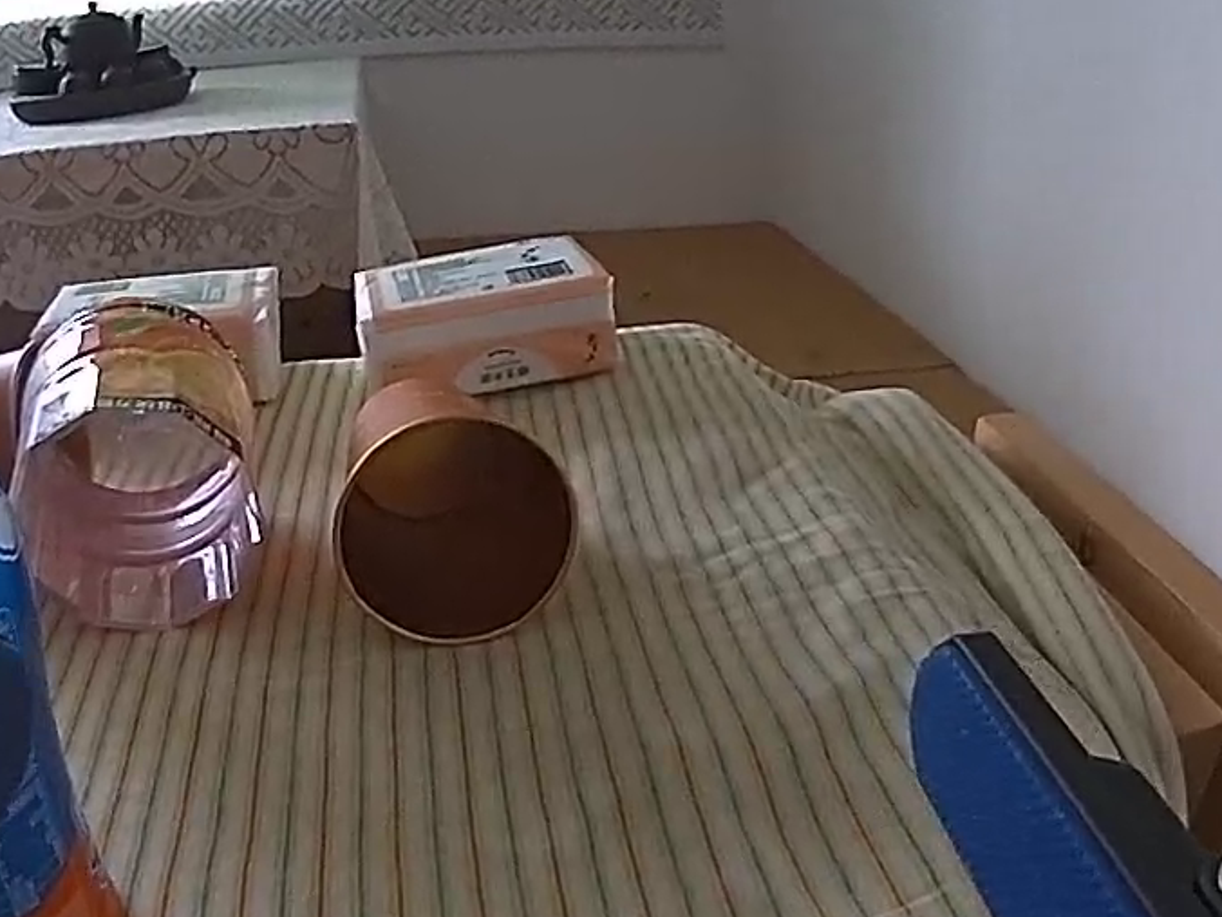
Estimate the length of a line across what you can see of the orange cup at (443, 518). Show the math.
Actual size ~ 7.0 cm
Endpoints: (380, 618), (505, 422)
Apparent size = sqrt((505 - 380)**2 + (618 - 422)**2) = 232 px
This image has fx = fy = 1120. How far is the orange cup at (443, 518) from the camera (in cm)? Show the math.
Distance = focal length * actual size / apparent size = 1120 * 7.0 / 232 = 33.8 cm
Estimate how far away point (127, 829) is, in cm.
24.9
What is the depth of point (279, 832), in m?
0.25
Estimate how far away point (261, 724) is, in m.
0.29
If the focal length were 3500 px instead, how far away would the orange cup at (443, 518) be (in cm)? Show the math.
Distance = focal length * actual size / apparent size = 3500 * 7.0 / 232 = 105.6 cm
